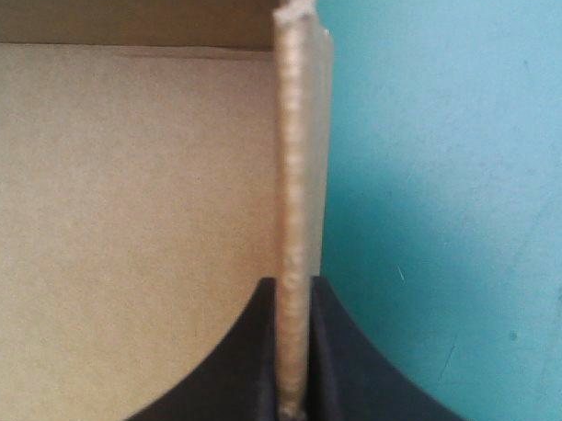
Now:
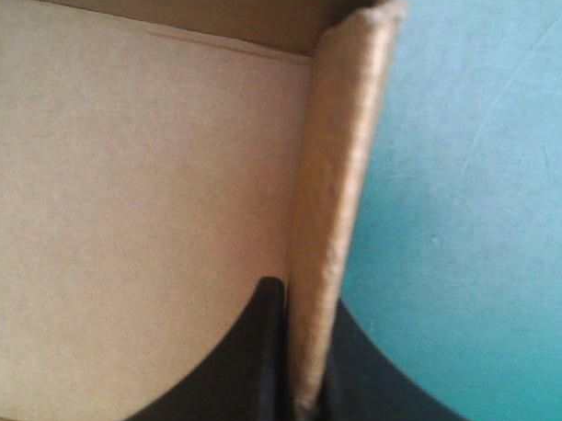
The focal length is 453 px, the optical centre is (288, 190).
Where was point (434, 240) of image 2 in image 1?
hidden
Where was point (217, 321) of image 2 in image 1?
hidden
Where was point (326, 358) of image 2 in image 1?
on the gripper
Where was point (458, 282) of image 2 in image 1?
hidden
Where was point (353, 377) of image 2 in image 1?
on the gripper
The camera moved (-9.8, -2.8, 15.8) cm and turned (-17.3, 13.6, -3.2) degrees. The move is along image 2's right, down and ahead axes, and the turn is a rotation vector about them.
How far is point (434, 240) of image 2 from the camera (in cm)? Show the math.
In image 1: hidden, so can't triangulate
Depth by eye ≈ 17.0 cm
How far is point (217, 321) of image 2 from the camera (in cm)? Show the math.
In image 1: hidden, so can't triangulate
Depth by eye ≈ 18.4 cm
